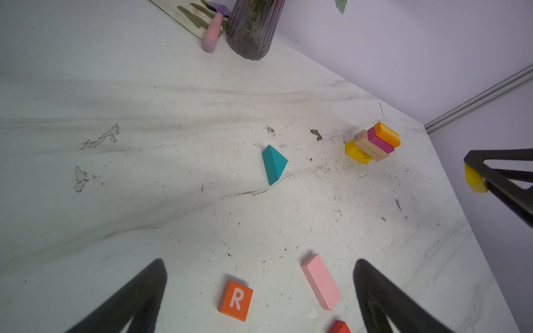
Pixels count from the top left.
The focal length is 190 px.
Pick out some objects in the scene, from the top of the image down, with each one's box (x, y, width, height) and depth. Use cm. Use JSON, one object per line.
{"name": "glass vase", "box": [226, 0, 59, 60], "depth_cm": 39.5}
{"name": "pink handled hammer", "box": [202, 2, 29, 50], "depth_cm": 35.5}
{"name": "pink rectangular block", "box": [367, 127, 27, 26], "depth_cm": 39.0}
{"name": "beige wooden block", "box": [354, 130, 35, 31], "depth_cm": 40.4}
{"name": "teal triangular block", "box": [262, 145, 26, 40], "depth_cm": 29.7}
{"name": "pink rectangular block", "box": [301, 254, 40, 57], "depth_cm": 26.0}
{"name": "orange block", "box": [218, 280, 35, 41], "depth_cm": 20.8}

